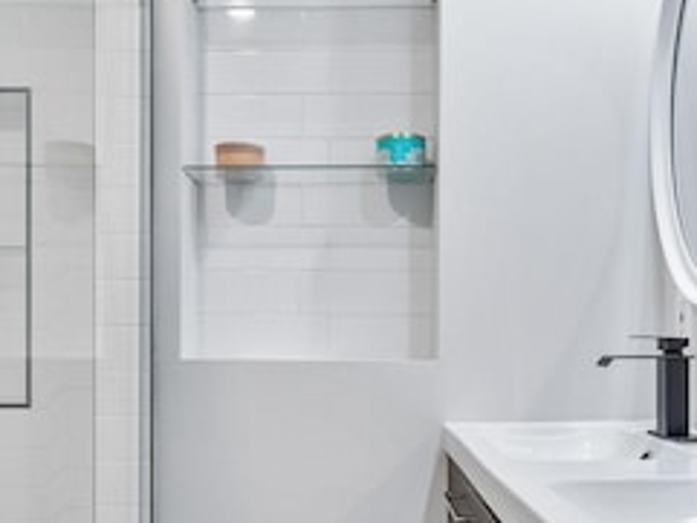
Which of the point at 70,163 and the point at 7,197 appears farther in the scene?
the point at 70,163

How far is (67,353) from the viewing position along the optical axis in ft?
5.83

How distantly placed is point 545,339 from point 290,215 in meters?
0.72

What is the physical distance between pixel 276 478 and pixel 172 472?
25 cm

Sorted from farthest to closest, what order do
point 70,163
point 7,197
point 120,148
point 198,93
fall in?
point 198,93 > point 120,148 > point 70,163 > point 7,197

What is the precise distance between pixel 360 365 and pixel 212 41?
93cm

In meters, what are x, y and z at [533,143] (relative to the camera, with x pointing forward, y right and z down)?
(2.42, 0.44, -0.27)

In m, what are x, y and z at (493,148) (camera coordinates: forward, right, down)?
(2.41, 0.34, -0.26)

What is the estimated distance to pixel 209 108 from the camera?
2641mm

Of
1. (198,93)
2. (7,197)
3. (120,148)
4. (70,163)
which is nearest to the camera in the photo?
(7,197)

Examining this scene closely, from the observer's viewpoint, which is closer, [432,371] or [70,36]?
[70,36]

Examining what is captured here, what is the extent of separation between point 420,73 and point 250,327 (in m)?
0.78

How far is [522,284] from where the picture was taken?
2387 mm

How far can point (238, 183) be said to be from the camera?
259 centimetres

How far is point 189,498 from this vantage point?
235 centimetres

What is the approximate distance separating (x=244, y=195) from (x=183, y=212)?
225 mm

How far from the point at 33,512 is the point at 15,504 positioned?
100 mm

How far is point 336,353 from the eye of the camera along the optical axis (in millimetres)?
2563

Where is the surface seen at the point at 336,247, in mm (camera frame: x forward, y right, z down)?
(2578, -30, -32)

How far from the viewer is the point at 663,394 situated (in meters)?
2.00

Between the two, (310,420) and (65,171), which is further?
(310,420)

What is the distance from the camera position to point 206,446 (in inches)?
92.9

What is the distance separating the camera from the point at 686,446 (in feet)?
6.09
